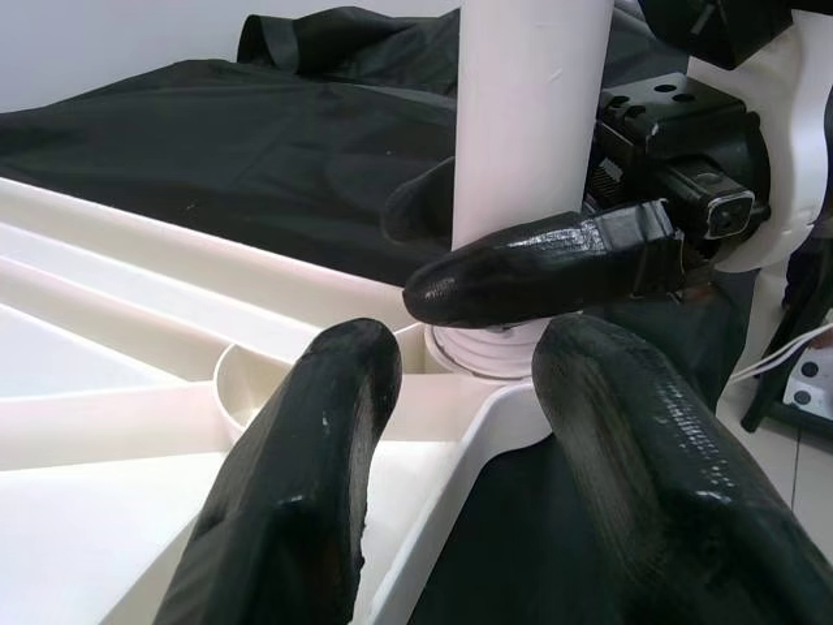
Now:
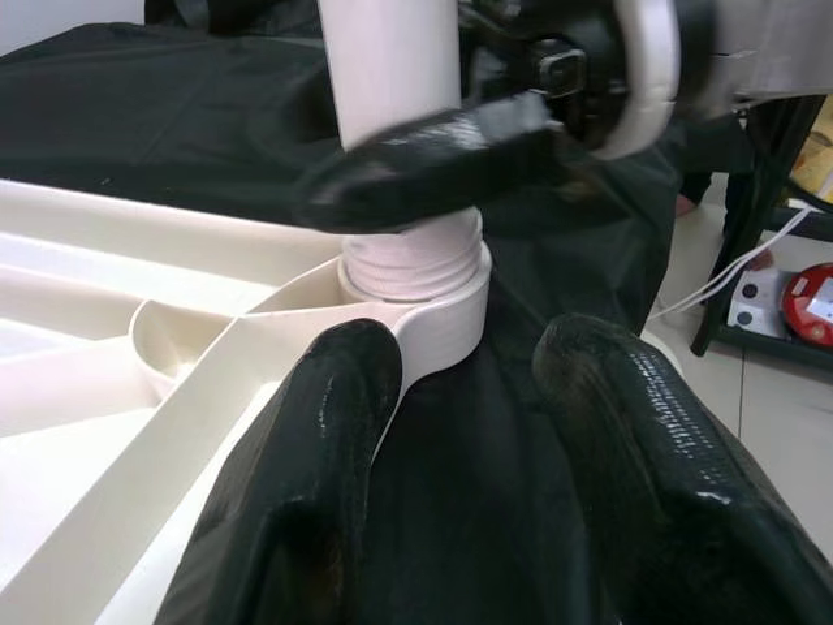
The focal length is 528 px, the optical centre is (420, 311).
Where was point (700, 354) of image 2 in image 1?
[752, 430]
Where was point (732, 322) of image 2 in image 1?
[788, 400]
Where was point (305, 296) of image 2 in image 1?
hidden
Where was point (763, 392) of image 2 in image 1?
[819, 479]
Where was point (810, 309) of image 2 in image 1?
out of view
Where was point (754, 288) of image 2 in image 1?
[814, 367]
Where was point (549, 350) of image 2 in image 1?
on the gripper
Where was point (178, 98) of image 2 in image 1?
[265, 133]
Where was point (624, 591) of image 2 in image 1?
on the gripper
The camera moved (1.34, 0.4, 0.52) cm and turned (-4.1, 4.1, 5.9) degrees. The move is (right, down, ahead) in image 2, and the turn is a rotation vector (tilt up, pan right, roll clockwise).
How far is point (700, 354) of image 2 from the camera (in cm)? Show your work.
In image 1: (752, 430)
Lens distortion: small
Without the rotation = (752, 430) rotated by (4.1, -4.1, -5.9) degrees = (706, 356)
Parallax in x = 706 - 700 = 6 px, too small to triangulate
Depth by eye: about 93.7 cm
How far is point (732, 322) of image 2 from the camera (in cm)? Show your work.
In image 1: (788, 400)
Lens distortion: small
Without the rotation = (788, 400) rotated by (4.1, -4.1, -5.9) degrees = (737, 324)
Parallax in x = 737 - 732 = 5 px, too small to triangulate
Depth by eye: about 92.9 cm
